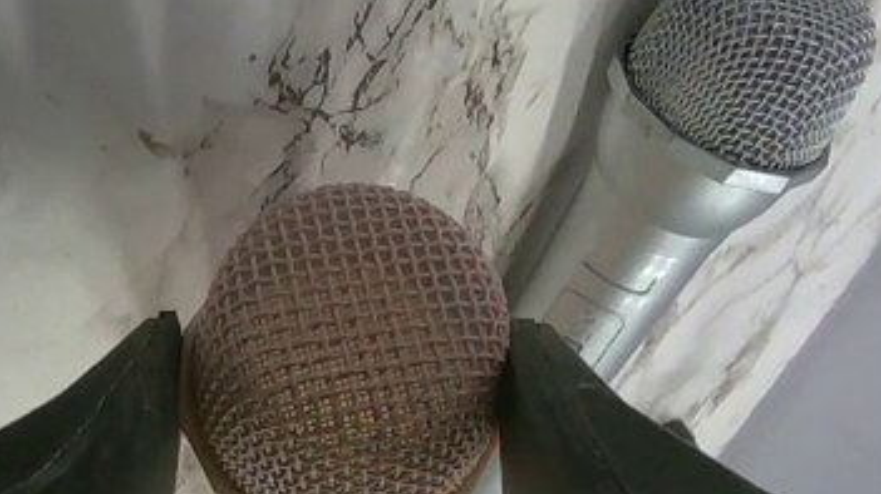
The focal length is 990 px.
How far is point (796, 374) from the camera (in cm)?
61.5
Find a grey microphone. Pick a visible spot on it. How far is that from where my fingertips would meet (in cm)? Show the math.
Where the fingertips would meet: at (356, 331), depth ≈ 14.9 cm
Grey microphone: at (739, 76), depth ≈ 18.7 cm
Ahead = object depth - fingertip depth = 18.7 - 14.9 = 3.8 cm
Right of the fingertips ≈ 7.1 cm
Down from the fingertips ≈ -4.4 cm
Distance = √(ahead² + right² + down²) = √(3.8² + 7.1² + (-4.4)²) = 9.2 cm
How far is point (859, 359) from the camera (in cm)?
57.2
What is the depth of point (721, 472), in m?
0.08
